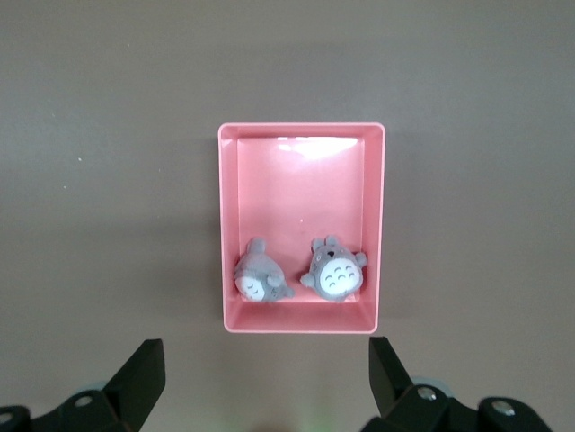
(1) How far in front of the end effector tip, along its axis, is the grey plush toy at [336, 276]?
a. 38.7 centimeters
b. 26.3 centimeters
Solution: a
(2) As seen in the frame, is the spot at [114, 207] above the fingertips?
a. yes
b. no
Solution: a
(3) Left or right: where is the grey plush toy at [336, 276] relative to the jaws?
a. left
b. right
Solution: b
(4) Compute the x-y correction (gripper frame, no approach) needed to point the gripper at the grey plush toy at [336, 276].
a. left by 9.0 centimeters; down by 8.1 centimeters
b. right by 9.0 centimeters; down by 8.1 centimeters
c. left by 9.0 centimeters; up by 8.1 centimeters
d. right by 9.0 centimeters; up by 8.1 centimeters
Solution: b
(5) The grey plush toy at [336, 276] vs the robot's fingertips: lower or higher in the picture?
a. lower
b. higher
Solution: b
